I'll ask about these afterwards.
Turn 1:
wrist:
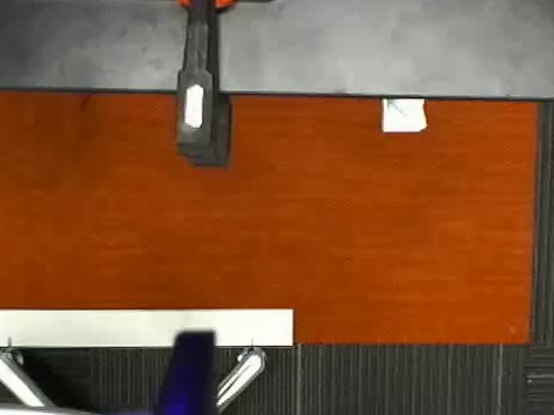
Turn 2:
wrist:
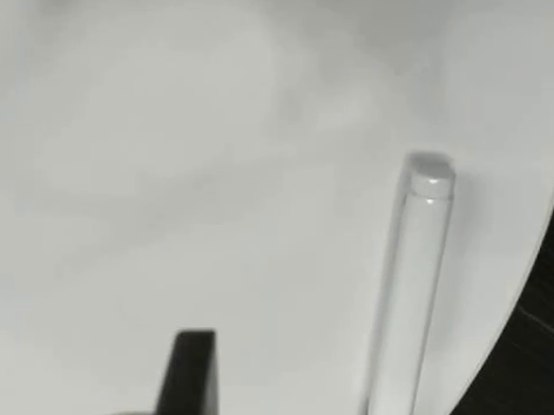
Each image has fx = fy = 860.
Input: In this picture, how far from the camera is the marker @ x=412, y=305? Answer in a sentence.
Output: The distance between the camera and the marker @ x=412, y=305 comes out to 341 millimetres.
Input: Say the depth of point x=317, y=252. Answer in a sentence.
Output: The distance between the lens and point x=317, y=252 is 338 millimetres.
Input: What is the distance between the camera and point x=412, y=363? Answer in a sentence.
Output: From the lens, point x=412, y=363 is about 349 millimetres away.
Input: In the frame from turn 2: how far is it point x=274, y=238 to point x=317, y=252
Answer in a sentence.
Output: The actual distance between point x=274, y=238 and point x=317, y=252 is close to 18 millimetres.
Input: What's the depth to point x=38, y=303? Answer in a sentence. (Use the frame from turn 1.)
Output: The distance from the camera to point x=38, y=303 is 1136 millimetres.
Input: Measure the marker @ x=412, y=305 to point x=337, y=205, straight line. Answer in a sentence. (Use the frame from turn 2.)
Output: The distance separating the marker @ x=412, y=305 and point x=337, y=205 is roughly 51 millimetres.
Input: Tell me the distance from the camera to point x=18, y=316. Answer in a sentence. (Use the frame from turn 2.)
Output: From where the picture was taken, point x=18, y=316 is about 349 millimetres away.
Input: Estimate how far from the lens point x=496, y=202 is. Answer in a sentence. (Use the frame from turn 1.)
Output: Point x=496, y=202 is at a depth of 1190 millimetres.
